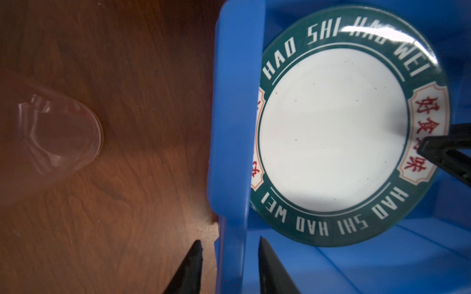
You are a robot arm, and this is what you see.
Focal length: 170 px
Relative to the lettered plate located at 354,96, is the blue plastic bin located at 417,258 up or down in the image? Down
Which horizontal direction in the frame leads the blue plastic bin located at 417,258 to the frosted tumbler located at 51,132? Left
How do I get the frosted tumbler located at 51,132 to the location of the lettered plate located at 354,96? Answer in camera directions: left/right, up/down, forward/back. 10.6 inches to the right, 1.3 inches up, 0.7 inches forward
